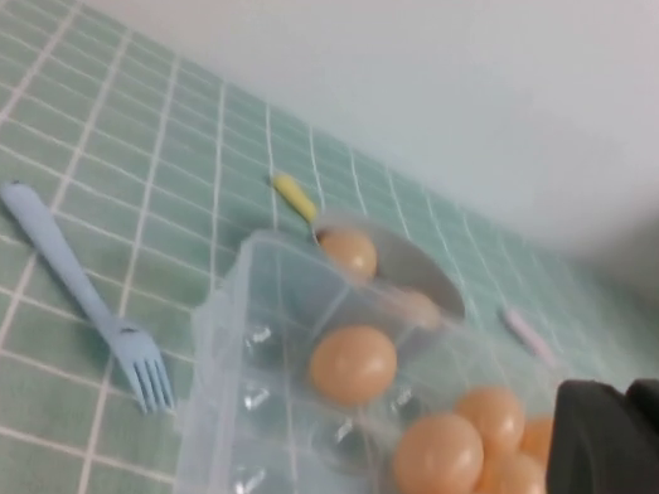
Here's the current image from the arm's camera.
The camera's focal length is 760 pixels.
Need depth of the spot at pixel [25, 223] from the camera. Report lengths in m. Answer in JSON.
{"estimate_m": 0.394}
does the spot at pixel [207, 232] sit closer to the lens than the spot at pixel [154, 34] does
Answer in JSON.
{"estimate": true}
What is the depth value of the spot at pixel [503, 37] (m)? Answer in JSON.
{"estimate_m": 0.770}
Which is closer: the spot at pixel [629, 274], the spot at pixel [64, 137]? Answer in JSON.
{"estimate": "spot at pixel [64, 137]"}
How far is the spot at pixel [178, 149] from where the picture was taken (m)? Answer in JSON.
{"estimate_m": 0.585}
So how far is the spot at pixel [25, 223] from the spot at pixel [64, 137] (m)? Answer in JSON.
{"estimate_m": 0.126}
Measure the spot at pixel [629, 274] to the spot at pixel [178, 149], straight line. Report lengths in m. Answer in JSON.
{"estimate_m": 0.619}
